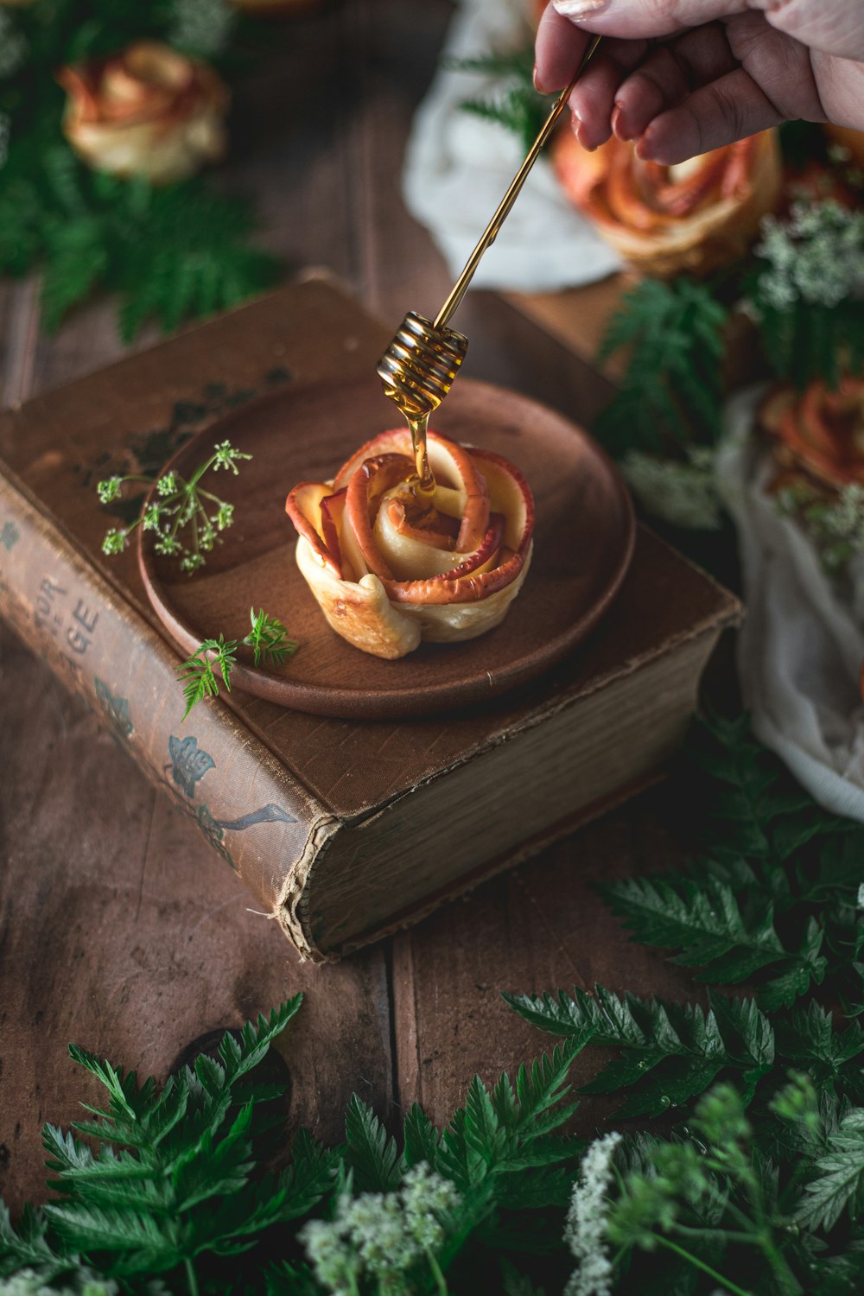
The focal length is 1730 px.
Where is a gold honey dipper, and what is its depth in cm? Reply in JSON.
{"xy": [441, 344], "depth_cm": 51.3}
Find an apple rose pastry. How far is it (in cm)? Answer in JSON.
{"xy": [415, 546], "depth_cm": 53.0}
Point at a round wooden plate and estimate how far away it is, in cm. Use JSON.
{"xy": [282, 593], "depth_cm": 55.9}
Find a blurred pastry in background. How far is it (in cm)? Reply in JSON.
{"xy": [674, 201], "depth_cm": 68.4}
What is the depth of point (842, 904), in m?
0.563
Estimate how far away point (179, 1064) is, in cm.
54.6
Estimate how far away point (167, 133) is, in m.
0.821
